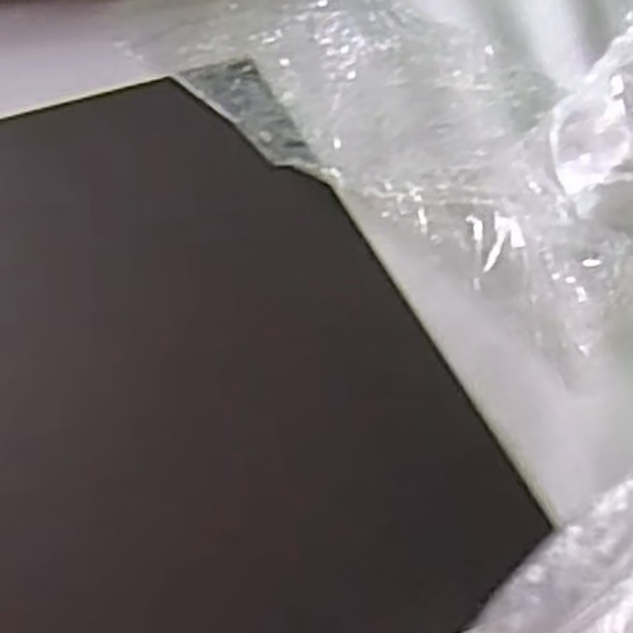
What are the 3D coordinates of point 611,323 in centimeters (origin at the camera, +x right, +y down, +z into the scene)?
(18.6, 0.5, 61.4)

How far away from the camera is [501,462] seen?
1.889ft

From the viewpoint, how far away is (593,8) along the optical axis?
32.92 inches

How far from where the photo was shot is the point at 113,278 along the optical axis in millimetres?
707

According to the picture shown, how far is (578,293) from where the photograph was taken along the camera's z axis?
0.632m

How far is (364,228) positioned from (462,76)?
0.193 meters

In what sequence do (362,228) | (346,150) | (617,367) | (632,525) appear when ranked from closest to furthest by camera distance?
1. (632,525)
2. (617,367)
3. (362,228)
4. (346,150)

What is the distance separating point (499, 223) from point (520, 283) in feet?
0.143

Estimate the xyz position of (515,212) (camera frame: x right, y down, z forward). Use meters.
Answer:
(0.139, -0.073, 0.686)

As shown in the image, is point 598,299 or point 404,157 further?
point 404,157

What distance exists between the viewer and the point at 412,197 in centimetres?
65.2

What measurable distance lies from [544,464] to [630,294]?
13.8cm

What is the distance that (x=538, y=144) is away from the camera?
27.54 inches

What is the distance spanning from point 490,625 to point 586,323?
0.375m

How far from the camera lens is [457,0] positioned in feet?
2.817

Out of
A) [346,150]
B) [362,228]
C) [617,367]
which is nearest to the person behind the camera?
[617,367]

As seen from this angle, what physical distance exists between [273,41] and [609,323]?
14.40 inches

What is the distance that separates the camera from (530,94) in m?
0.758

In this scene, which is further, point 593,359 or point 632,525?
point 593,359

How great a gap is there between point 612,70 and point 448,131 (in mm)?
129

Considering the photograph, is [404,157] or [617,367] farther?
[404,157]

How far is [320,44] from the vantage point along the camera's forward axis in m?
0.798

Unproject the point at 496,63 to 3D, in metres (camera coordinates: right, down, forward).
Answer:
(0.143, -0.201, 0.783)
